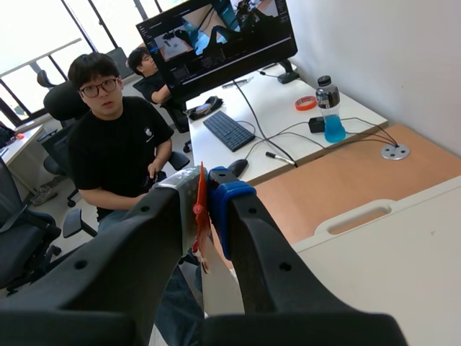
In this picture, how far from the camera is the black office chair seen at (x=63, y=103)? About 131.3cm.
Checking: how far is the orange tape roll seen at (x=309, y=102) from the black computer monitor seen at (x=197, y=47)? About 53.5cm.
